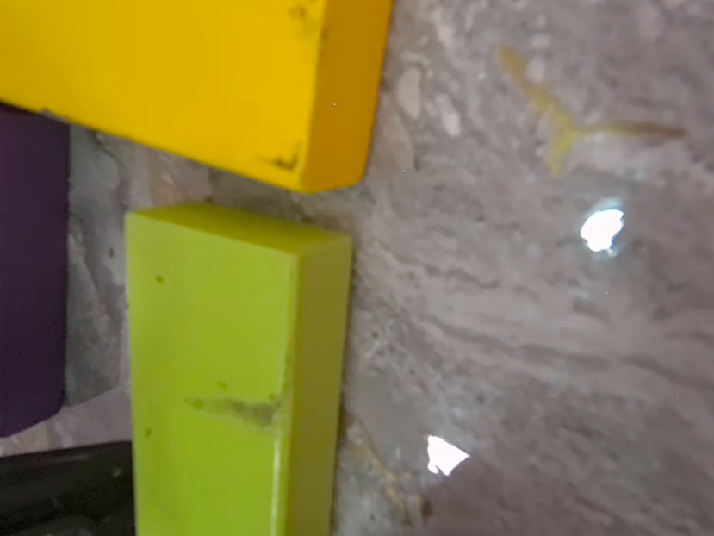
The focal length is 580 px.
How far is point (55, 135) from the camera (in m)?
0.103
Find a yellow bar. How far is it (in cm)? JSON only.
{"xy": [163, 7], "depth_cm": 6.9}
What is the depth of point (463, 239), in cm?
7.3
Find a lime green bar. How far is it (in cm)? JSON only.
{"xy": [238, 283], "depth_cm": 7.4}
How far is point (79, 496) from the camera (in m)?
0.102
